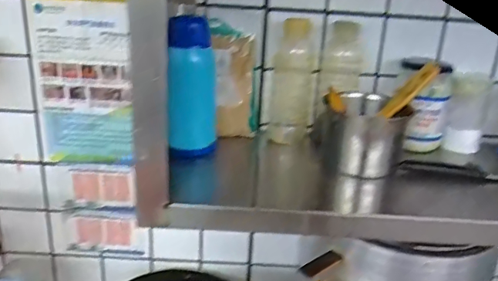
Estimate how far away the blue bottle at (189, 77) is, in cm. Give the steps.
Endpoints: (191, 14), (192, 157)
Actual size ~ 22.2 cm
Size in pixels = sqrt((192 - 191)**2 + (157 - 14)**2) = 143 px
Focal length ~ 450 px
Depth = focal length * actual size / size in pixels = 450 * 22.2 / 143 = 69.9 cm
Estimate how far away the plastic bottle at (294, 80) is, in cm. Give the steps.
Endpoints: (298, 17), (287, 144)
Actual size ~ 22.6 cm
Size in pixels = sqrt((298 - 287)**2 + (144 - 17)**2) = 127 px
Depth = focal length * actual size / size in pixels = 450 * 22.6 / 127 = 80.1 cm
